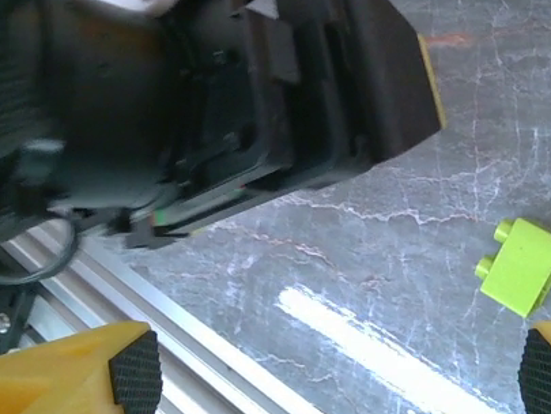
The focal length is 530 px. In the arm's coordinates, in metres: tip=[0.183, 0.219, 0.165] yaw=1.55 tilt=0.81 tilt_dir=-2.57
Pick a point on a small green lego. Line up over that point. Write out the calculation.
Small green lego: pixel (517, 277)
Spot straight below the gripper: (503, 296)
Offset right in the image ≈ 0.006 m
Offset up in the image ≈ 0.006 m
Image right, in the arm's axes = (cos(yaw), sin(yaw)) = (cos(1.55), sin(1.55)) = (0.021, 1.000)
Image up, in the arm's axes = (-sin(yaw), cos(yaw)) = (-1.000, 0.021)
Move = offset right * image right + offset up * image up = 0.006 * (0.021, 1.000) + 0.006 * (-1.000, 0.021) = (-0.006, 0.006) m
Goal = tip + move = (0.183, 0.219) + (-0.006, 0.006) = (0.177, 0.225) m
Distance to move = sqrt((-0.006)^2 + 0.006^2) = 0.008 m
Already lined up (within 0.02 m)? 0.008 < 0.02, so yes
